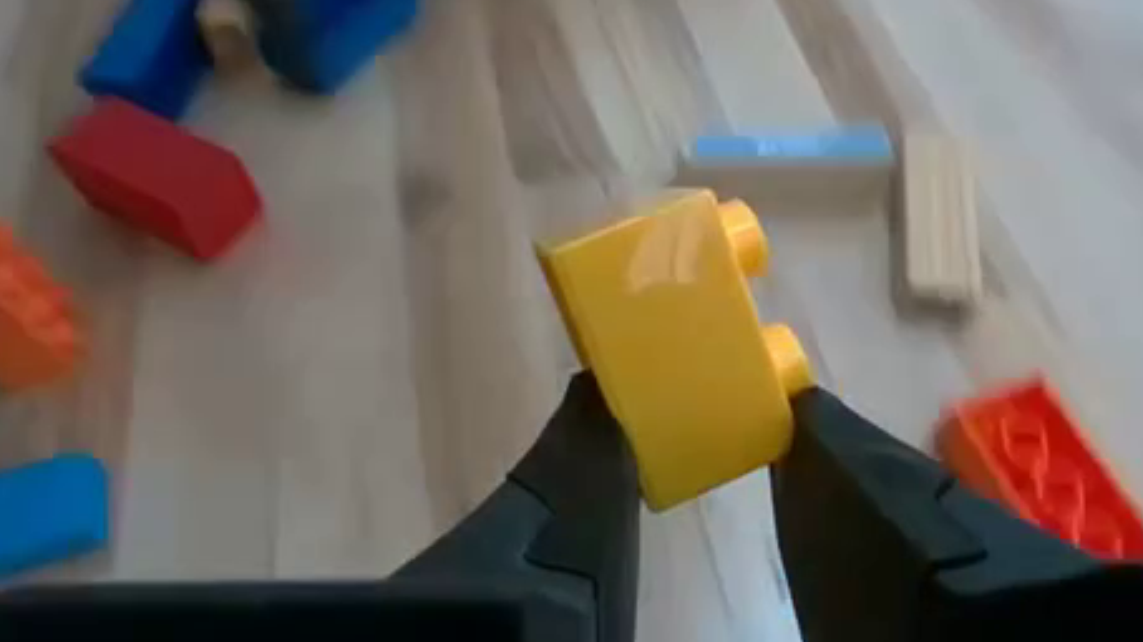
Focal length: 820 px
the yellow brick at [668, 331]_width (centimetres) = 1.9
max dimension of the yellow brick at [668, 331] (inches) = 1.3
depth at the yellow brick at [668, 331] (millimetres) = 88
